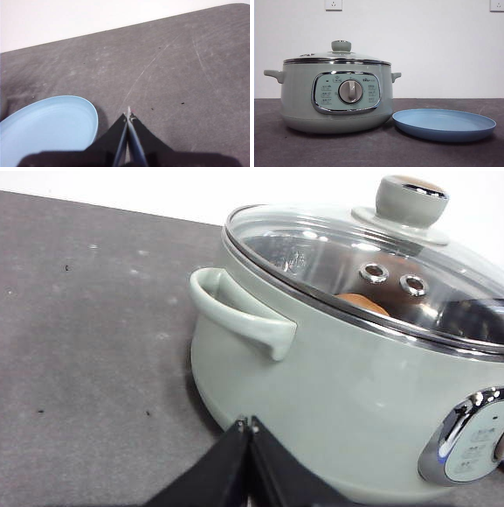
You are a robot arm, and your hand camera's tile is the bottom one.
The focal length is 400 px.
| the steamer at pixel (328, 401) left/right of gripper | Right. |
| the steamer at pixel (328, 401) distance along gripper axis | 3 in. |
